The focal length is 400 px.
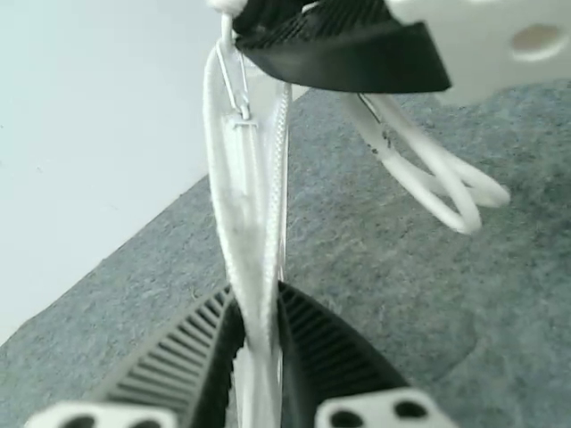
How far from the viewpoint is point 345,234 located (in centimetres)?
30.4

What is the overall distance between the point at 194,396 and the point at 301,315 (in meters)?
0.04

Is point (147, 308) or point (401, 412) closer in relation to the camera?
point (401, 412)

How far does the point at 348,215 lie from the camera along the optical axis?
12.39 inches

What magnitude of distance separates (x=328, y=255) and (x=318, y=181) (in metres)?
0.08

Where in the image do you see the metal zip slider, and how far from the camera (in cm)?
[236, 97], 14.0 cm

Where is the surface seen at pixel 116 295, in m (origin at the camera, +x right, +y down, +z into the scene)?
(-0.160, 0.074, 0.383)

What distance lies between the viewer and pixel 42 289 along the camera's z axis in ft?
1.44

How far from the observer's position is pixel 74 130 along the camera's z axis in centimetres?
40.9

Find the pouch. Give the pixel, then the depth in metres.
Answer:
[236,224], 0.130 metres

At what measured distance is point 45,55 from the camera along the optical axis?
1.221ft

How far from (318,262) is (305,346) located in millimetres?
204

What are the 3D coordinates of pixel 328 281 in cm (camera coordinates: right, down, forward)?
(3.1, 4.5, 28.6)

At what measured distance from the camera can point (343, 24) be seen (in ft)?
0.33

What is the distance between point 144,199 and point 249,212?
369mm

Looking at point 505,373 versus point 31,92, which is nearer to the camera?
point 505,373

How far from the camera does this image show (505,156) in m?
0.29

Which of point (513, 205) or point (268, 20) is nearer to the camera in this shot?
point (268, 20)

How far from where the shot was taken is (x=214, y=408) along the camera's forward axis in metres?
0.09
